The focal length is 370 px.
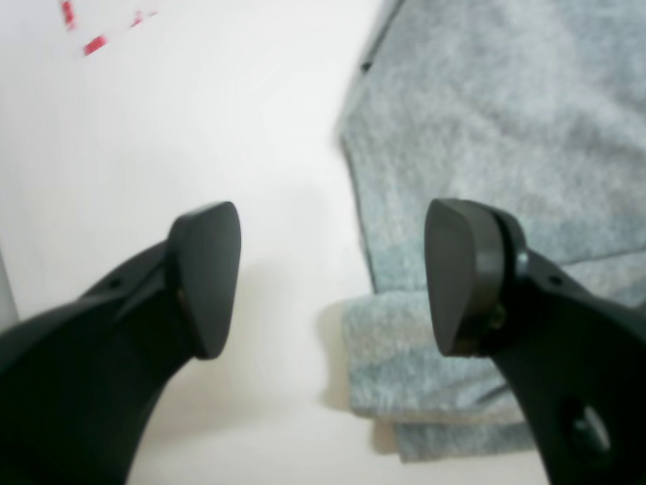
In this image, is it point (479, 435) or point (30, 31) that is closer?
point (479, 435)

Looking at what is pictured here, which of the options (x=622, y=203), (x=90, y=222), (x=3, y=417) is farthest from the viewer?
(x=90, y=222)

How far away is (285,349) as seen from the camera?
0.23 meters

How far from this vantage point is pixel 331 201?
21.9cm

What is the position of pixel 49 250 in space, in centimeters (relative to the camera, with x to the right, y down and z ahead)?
(-22.1, 0.7, 30.6)

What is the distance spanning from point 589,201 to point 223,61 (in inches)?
8.98

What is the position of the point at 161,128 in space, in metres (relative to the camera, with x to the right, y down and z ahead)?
(-0.111, -0.078, 0.259)

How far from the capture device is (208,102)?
0.25m

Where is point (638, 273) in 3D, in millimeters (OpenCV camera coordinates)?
(145, 14, 159)

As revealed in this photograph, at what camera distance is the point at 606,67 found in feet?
0.55

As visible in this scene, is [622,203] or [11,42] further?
[11,42]

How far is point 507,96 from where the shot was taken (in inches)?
7.17

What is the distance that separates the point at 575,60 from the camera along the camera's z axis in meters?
0.17

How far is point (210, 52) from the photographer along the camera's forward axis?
0.800 ft

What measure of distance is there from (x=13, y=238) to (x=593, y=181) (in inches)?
16.60

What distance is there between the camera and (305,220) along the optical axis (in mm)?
225

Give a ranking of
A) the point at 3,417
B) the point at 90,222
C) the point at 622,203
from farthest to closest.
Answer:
the point at 90,222
the point at 622,203
the point at 3,417

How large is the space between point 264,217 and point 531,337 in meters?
0.18

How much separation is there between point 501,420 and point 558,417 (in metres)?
0.14

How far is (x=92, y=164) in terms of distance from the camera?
283 millimetres

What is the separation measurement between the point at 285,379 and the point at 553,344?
0.19m

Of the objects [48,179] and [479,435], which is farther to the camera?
[48,179]

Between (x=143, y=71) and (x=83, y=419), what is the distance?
0.859 ft
